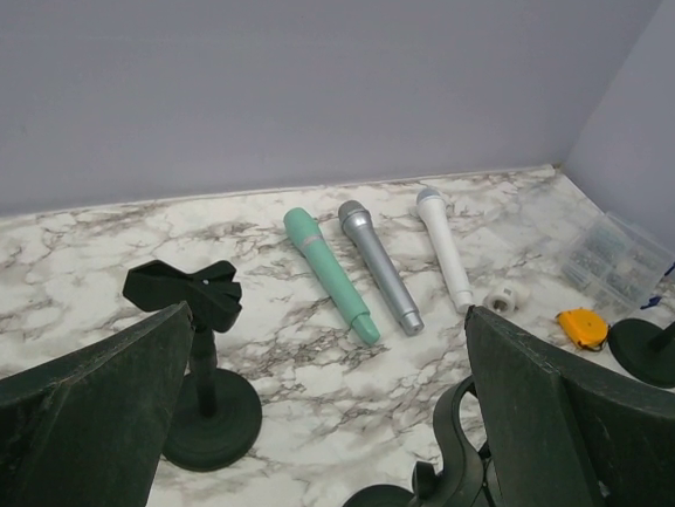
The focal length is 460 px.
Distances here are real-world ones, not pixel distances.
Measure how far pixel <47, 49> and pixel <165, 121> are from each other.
5.9 in
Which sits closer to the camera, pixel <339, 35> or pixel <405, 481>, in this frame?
pixel <405, 481>
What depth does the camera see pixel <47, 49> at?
20.7 in
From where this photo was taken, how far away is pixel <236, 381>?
20.0 in
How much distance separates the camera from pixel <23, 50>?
20.5 in
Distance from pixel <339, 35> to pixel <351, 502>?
22.5 in
